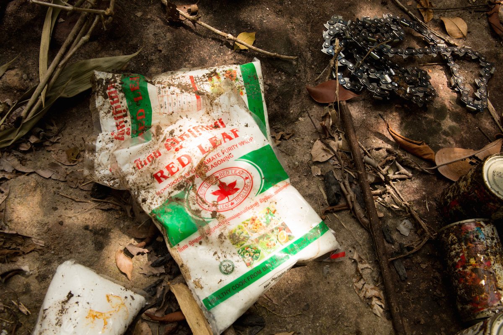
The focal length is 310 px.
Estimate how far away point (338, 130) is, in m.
0.376
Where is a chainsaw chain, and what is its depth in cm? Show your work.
Location: (390, 71)
Edge pixels: (322, 37), (486, 86)
Apparent size = √((486 - 322)² + (86 - 37)²) = 171 px
Actual size ≈ 22.2 cm
Depth = focal length × actual size / apparent size = 310 × 22.2 / 171 = 40.2 cm
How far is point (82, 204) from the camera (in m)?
0.318
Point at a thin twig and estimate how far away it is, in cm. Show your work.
Location: (234, 38)
Edge pixels: (176, 8), (296, 58)
Apparent size = √((296 - 176)² + (58 - 8)²) = 130 px
Actual size ≈ 15.2 cm
Depth = focal length × actual size / apparent size = 310 × 15.2 / 130 = 36.2 cm
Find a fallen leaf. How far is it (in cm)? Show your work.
Location: (329, 92)
Edge pixels: (307, 91), (359, 95)
Apparent size = √((359 - 307)² + (95 - 91)²) = 52 px
Actual size ≈ 6.4 cm
Depth = focal length × actual size / apparent size = 310 × 6.4 / 52 = 38.2 cm
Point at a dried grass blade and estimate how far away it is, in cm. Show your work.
Location: (85, 73)
Edge pixels: (49, 93), (141, 50)
Apparent size = √((141 - 49)² + (93 - 50)²) = 102 px
Actual size ≈ 10.8 cm
Depth = focal length × actual size / apparent size = 310 × 10.8 / 102 = 32.8 cm
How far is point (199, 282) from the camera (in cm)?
27.1
